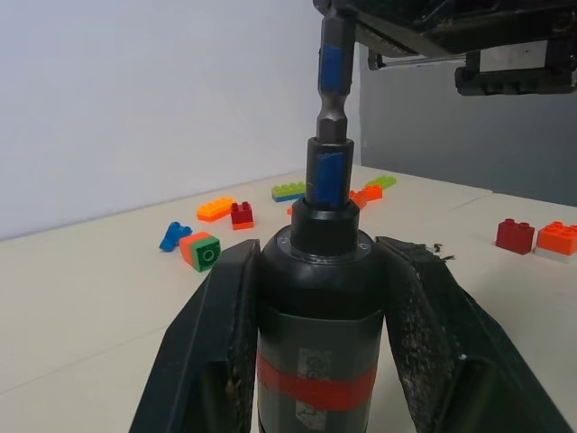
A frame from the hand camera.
So how far away from us is the point located at 316,298 in this picture in cm?
Roughly 7.9cm
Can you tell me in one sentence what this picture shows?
A dark gripper is around a grey and black cylindrical object with a red band, above a pale table with colourful toy bricks scattered on it.
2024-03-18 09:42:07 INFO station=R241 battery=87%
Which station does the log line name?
R241
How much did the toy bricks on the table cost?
The photo can't tell me that.
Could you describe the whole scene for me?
In the foreground, dark gripper fingers surround a cylinder with a red band, and a dark shaft with blue patches rises above it. Behind it is a pale tabletop with small toy bricks in red, orange, green and blue. A plain white wall and a grey surface make up the background.
